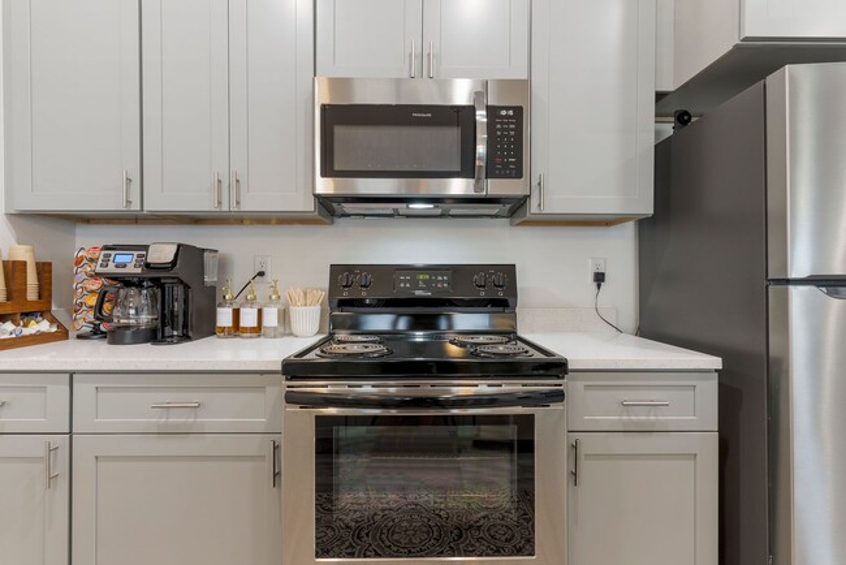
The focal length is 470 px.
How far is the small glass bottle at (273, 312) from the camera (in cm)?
189.4
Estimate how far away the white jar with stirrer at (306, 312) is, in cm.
192.7
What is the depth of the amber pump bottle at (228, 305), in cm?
185.4
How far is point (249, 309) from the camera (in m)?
1.85
